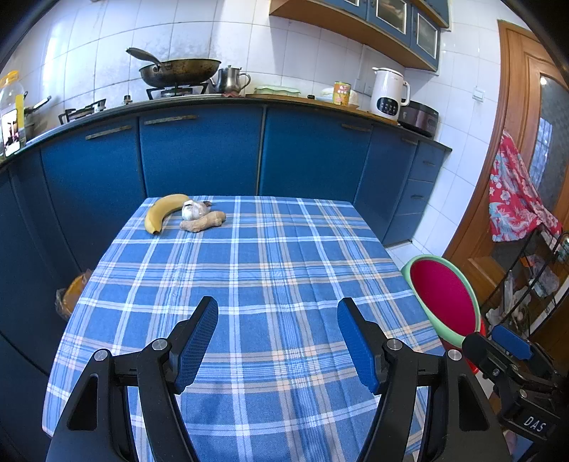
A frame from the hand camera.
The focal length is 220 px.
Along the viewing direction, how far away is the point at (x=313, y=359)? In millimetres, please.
Roughly 227 mm from the viewpoint.

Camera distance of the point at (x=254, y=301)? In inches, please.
I'd estimate 11.4 in.

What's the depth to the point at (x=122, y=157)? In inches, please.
19.1 in.

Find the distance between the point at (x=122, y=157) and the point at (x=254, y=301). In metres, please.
I'd say 0.571 m.

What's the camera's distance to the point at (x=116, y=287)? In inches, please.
Roughly 10.4 in from the viewpoint.

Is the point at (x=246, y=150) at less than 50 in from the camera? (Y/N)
Y

